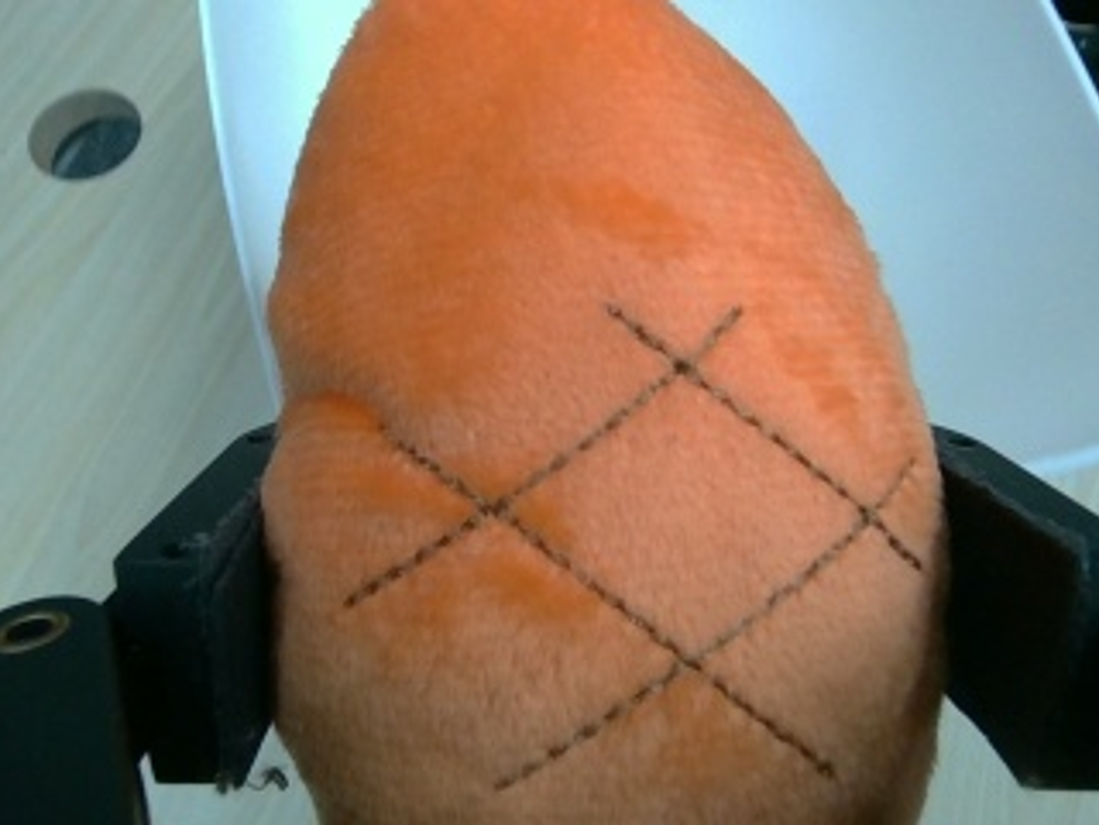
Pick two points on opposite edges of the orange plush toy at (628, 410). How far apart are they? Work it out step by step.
True size ≈ 6.2 cm
Edges: (286, 410), (922, 410)
Size in the image = 922 - 286 = 636 px
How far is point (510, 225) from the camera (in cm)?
6.4
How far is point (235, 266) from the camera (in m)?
0.309
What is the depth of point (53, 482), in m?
0.280
